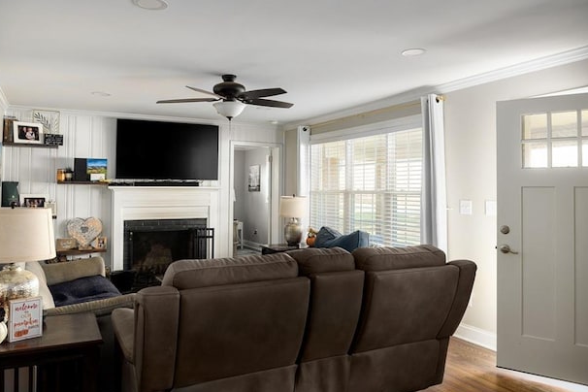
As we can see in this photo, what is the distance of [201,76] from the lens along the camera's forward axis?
13.4 ft

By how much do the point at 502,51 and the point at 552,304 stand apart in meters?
1.92

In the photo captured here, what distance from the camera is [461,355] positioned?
3.69 m

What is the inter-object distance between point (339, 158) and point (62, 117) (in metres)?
3.74

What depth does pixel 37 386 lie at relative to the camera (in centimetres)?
232

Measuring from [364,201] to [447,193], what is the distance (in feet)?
4.46

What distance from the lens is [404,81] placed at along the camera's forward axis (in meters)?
4.24

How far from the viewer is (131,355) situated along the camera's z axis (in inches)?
80.8

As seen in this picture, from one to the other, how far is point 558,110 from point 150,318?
309 cm

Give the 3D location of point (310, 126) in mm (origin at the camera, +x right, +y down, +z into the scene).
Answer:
(258, -1052, 6643)

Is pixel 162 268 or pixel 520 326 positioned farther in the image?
pixel 162 268

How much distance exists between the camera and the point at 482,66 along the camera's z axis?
12.3 ft

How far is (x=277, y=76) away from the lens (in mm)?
4094

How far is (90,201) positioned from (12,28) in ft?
11.3

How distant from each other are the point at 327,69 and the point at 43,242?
2.66m

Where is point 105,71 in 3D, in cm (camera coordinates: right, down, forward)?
(-170, -112, 396)

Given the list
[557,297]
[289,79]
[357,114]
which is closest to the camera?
[557,297]

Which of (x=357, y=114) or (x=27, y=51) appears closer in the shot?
(x=27, y=51)

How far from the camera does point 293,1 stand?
8.02 feet

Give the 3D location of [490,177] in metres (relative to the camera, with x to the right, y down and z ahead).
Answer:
(1.78, -0.17, 3.97)

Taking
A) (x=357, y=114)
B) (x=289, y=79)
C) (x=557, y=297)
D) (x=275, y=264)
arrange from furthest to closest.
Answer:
(x=357, y=114)
(x=289, y=79)
(x=557, y=297)
(x=275, y=264)

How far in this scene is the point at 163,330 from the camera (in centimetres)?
195

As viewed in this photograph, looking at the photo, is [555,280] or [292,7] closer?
[292,7]
